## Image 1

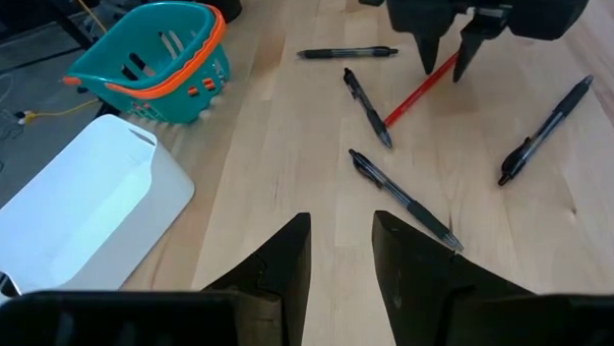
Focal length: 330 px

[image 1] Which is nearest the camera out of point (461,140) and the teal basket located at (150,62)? Point (461,140) is closer to the camera.
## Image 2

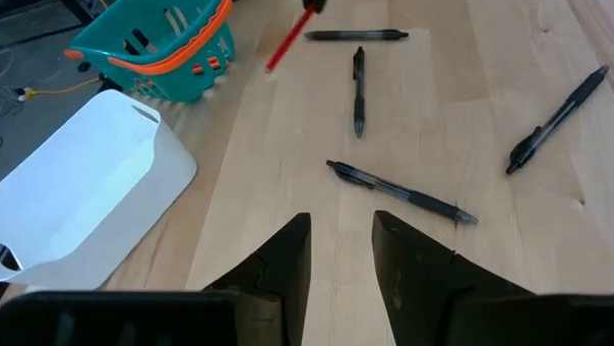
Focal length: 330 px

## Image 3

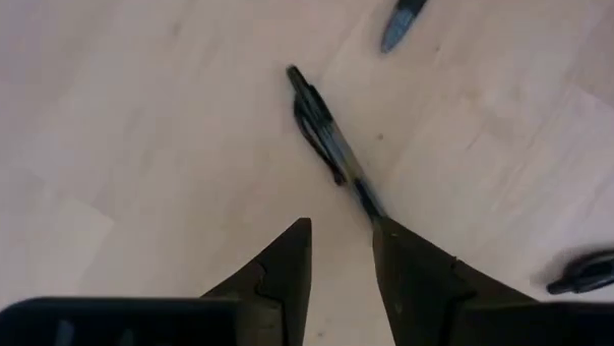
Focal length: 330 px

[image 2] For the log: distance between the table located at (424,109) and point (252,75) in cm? About 23.7 centimeters.
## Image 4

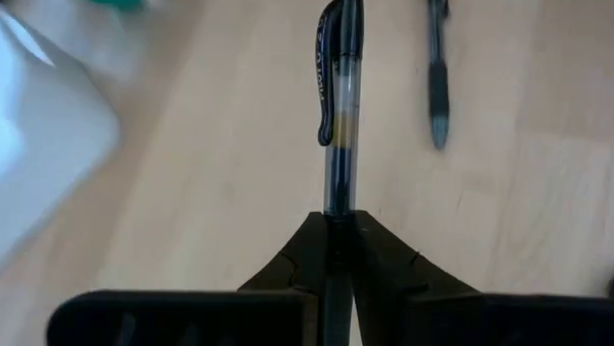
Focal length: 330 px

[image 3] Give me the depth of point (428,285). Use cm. Around 6.4 centimeters.
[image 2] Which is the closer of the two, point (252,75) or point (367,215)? Point (367,215) is nearer the lens.
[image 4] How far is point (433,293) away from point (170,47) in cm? That's roughly 27.1 centimeters.
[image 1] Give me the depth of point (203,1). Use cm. Approximately 54.9 centimeters.
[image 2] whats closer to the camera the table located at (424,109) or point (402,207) It looks like point (402,207) is nearer.
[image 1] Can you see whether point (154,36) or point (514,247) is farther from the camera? Point (154,36) is farther.
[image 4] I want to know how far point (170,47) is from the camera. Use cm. Maybe 26.1 centimeters.
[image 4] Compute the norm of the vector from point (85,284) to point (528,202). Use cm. Around 28.6 centimeters, point to point.
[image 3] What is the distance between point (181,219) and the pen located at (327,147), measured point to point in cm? I get 7.3 centimeters.
